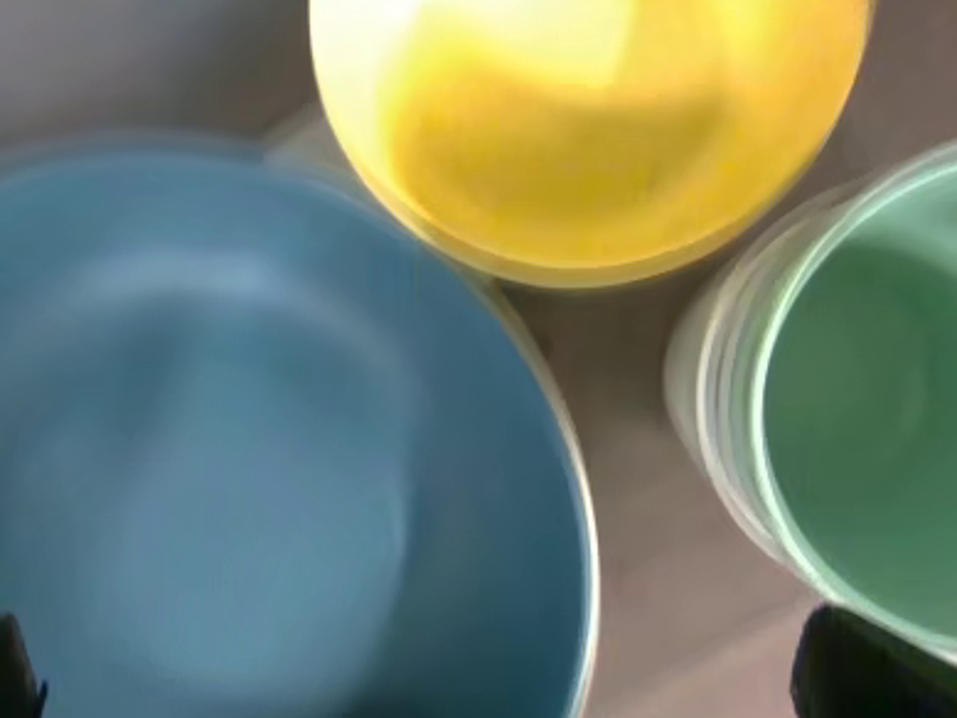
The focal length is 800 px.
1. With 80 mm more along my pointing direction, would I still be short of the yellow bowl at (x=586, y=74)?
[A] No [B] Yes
B
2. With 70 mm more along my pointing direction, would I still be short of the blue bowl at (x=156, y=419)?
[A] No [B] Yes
B
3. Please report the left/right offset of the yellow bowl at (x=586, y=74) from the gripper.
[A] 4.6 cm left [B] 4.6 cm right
B
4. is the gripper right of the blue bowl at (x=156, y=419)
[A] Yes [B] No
A
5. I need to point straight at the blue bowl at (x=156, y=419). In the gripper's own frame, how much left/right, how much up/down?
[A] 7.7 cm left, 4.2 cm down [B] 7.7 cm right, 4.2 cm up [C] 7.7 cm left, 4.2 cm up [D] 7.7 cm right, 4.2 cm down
A
